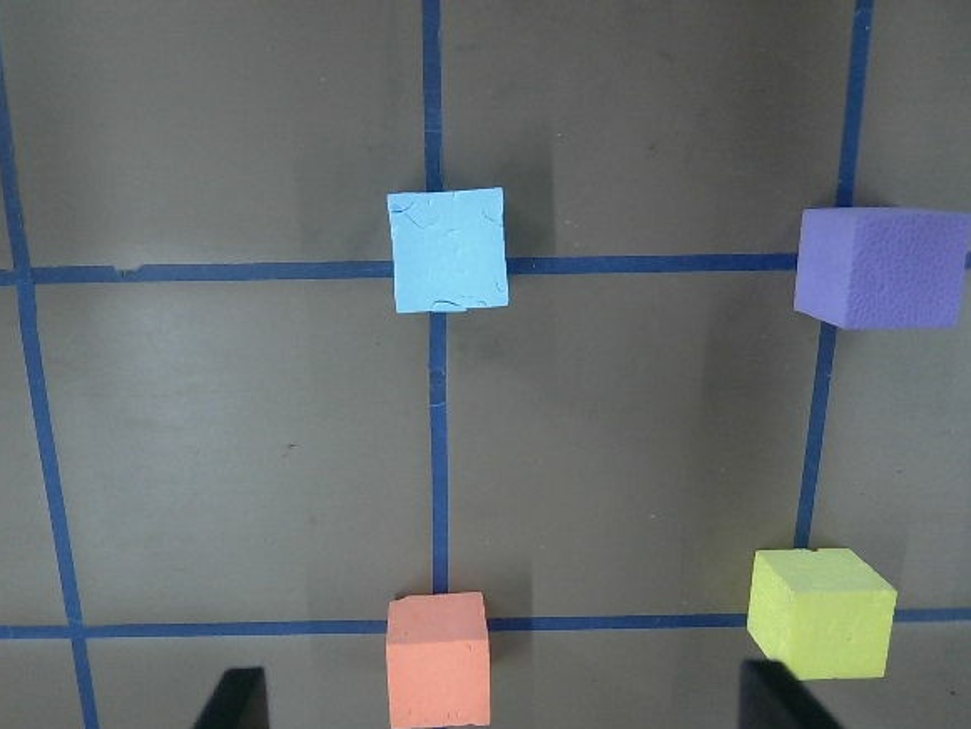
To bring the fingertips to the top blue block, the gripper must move 0.010 meters left, 0.115 meters up and 0.249 meters forward.
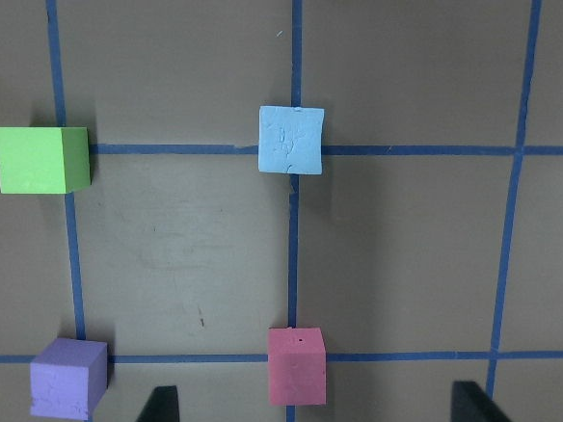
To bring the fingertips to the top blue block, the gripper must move 0.002 meters left, 0.122 meters up and 0.265 meters forward.
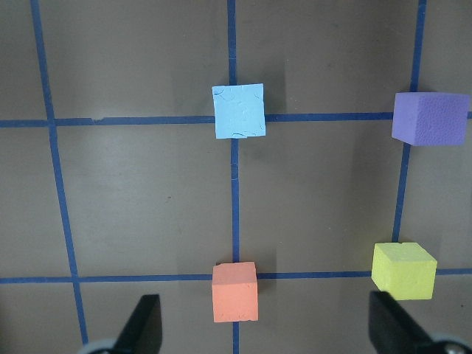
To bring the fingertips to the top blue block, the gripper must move 0.010 meters left, 0.097 meters up and 0.251 meters forward.
